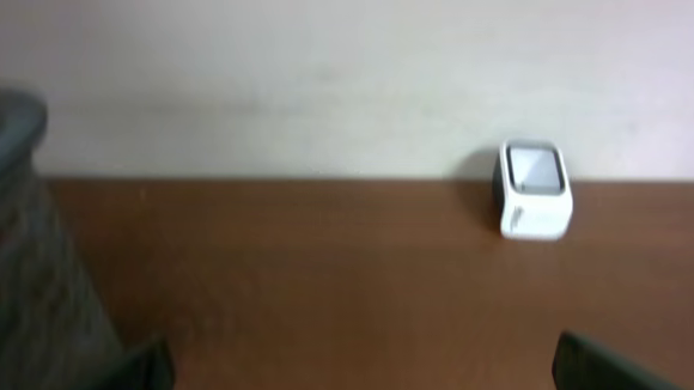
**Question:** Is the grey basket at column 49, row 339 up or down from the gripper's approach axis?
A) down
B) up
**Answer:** A

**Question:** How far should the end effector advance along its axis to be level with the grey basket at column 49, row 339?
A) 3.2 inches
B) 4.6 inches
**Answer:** B

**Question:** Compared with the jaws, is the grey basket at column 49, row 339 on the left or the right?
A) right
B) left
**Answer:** B

